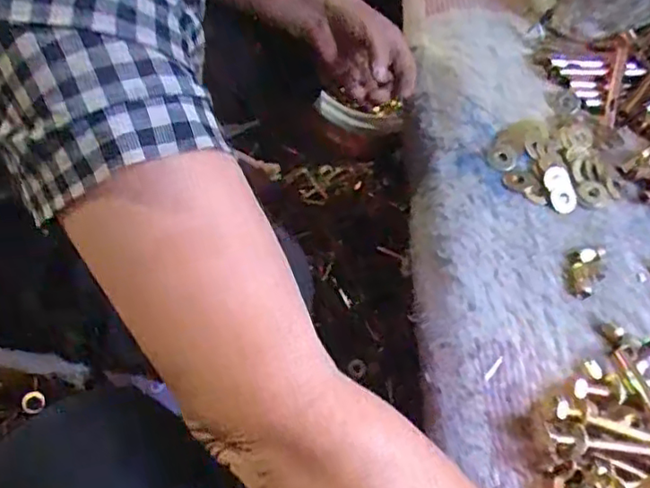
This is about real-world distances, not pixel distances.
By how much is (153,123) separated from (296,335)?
0.371ft

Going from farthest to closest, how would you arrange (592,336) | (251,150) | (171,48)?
1. (251,150)
2. (592,336)
3. (171,48)

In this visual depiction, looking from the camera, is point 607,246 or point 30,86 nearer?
point 30,86

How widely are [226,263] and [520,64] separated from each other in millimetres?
471

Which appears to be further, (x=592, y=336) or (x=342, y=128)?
(x=342, y=128)

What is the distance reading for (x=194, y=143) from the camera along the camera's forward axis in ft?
0.92

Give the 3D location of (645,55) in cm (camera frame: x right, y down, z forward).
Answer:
(30.8, -18.2, 61.9)

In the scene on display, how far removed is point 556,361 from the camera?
18.04 inches

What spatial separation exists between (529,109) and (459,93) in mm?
68

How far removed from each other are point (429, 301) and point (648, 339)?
0.16 meters

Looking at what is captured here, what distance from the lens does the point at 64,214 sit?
0.29 m

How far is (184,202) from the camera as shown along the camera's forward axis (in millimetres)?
279

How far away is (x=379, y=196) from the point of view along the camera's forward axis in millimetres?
1059

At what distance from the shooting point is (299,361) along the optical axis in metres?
0.27

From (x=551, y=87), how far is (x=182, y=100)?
0.46m

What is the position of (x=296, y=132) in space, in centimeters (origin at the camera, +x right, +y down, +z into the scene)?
(-4.7, -18.2, 101.7)

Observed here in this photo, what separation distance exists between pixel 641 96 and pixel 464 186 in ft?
0.68

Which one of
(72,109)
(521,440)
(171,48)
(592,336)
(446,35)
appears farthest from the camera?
(446,35)

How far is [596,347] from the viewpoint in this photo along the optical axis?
1.548ft

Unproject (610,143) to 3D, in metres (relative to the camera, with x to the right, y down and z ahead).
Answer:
(0.261, -0.092, 0.587)

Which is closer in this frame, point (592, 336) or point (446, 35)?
point (592, 336)

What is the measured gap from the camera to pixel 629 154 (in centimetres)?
58.0

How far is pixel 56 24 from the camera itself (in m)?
0.26
